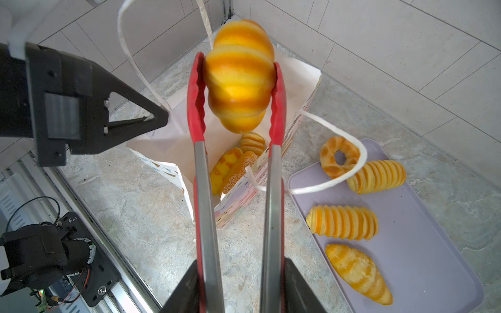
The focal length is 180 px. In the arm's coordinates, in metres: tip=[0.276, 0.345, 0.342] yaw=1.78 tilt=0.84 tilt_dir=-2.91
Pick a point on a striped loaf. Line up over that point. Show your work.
Striped loaf: pixel (240, 73)
Going straight down, the gripper lands at: (243, 249)
Gap right in the picture ≈ 0.001 m
Gap up in the picture ≈ 0.108 m
Picture right, in the arm's axes = (cos(yaw), sin(yaw)) = (cos(1.78), sin(1.78)) = (-0.208, 0.978)
Picture up, in the arm's axes = (-sin(yaw), cos(yaw)) = (-0.978, -0.208)
Move = gap right × picture right + gap up × picture up = 0.001 × (-0.208, 0.978) + 0.108 × (-0.978, -0.208) = (-0.106, -0.021) m
Target = tip + move = (0.276, 0.345) + (-0.106, -0.021) = (0.170, 0.324) m
Length of the move = √((-0.106)² + (-0.021)²) = 0.108 m
Already lined up (within 0.02 m)? 0.108 ≥ 0.02, so no
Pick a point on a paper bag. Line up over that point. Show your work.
Paper bag: pixel (303, 81)
Going straight down, the gripper lands at: (243, 249)
Gap right in the picture ≈ 0.071 m
Gap up in the picture ≈ 0.171 m
Picture right, in the arm's axes = (cos(yaw), sin(yaw)) = (cos(1.78), sin(1.78)) = (-0.208, 0.978)
Picture up, in the arm's axes = (-sin(yaw), cos(yaw)) = (-0.978, -0.208)
Move = gap right × picture right + gap up × picture up = 0.071 × (-0.208, 0.978) + 0.171 × (-0.978, -0.208) = (-0.182, 0.034) m
Target = tip + move = (0.276, 0.345) + (-0.182, 0.034) = (0.094, 0.379) m
Length of the move = √((-0.182)² + 0.034²) = 0.185 m
Already lined up (within 0.02 m)? 0.185 ≥ 0.02, so no
